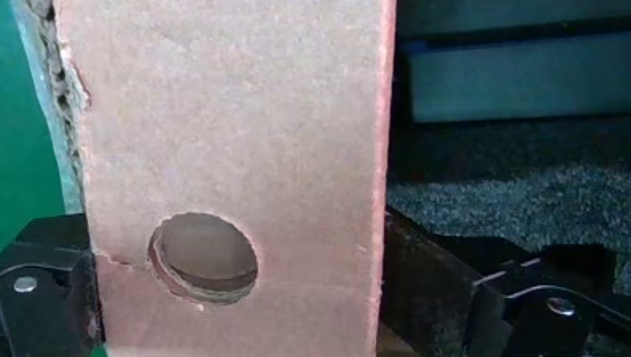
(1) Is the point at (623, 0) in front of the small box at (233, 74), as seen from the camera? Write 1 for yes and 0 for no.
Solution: 0
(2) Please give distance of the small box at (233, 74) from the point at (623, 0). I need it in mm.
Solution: Around 315 millimeters.
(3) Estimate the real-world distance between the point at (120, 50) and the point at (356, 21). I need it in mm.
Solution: Around 40 millimeters.
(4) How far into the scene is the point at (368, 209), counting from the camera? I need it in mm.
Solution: Around 124 millimeters.
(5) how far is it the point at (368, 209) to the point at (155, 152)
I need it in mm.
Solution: Around 39 millimeters.
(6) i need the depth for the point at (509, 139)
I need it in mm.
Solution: Around 358 millimeters.
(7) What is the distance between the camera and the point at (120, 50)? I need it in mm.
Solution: Around 116 millimeters.
